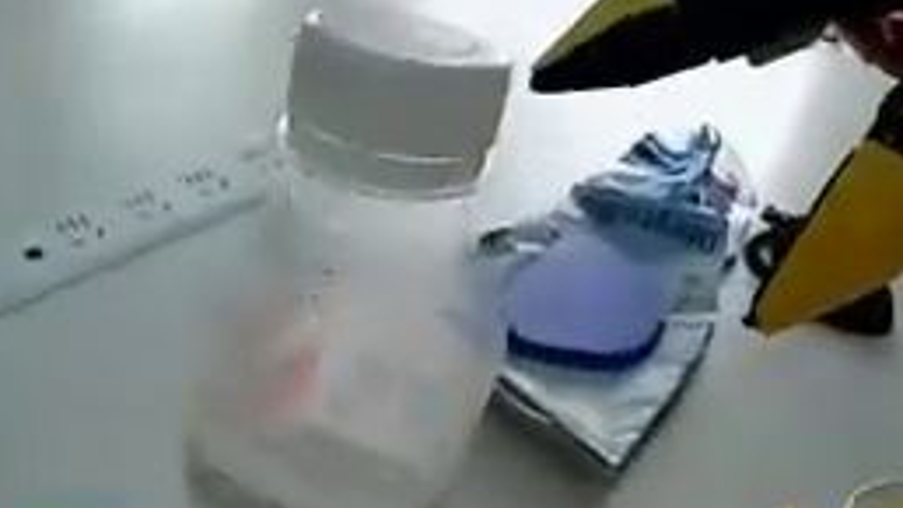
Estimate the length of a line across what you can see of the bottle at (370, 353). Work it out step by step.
Physical span ≈ 4.8 cm
Opposite edges: (226, 310), (488, 389)
Span in the image = √((488 - 226)² + (389 - 310)²) = 274 px
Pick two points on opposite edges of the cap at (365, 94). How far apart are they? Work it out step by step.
Physical span ≈ 3.0 cm
Opposite edges: (293, 76), (497, 127)
Span in the image = √((497 - 293)² + (127 - 76)²) = 210 px
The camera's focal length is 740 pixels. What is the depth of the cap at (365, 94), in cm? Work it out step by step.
Distance from the camera = focal length · physical span / span in the image = 740 · 3.0 / 210 = 10.6 cm
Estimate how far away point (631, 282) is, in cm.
37.9
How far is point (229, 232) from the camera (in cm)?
36.4
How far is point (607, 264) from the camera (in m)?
0.391
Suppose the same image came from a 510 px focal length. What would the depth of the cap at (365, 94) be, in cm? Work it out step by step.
Distance from the camera = focal length · physical span / span in the image = 510 · 3.0 / 210 = 7.3 cm
